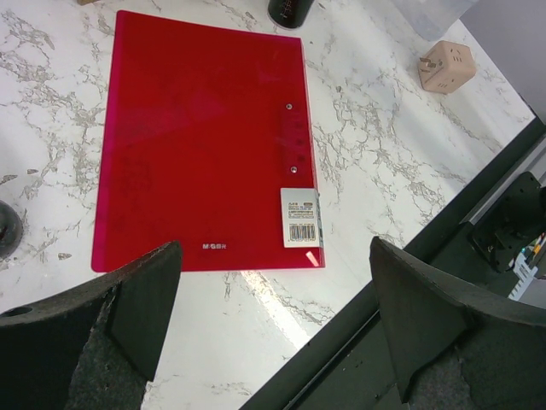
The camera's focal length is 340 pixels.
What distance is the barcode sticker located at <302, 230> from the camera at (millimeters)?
The barcode sticker located at <302, 230> sits 383 mm from the camera.
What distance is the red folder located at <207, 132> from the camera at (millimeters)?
The red folder located at <207, 132> sits 390 mm from the camera.
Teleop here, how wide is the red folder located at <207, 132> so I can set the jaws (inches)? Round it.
The real width of the red folder located at <207, 132> is roughly 9 in.
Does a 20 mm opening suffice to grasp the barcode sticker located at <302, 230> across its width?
Nope.
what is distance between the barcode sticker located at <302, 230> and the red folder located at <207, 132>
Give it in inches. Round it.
The direct distance between the barcode sticker located at <302, 230> and the red folder located at <207, 132> works out to 6 in.
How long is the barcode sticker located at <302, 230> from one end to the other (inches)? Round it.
The longest visible dimension of the barcode sticker located at <302, 230> is 3 in.
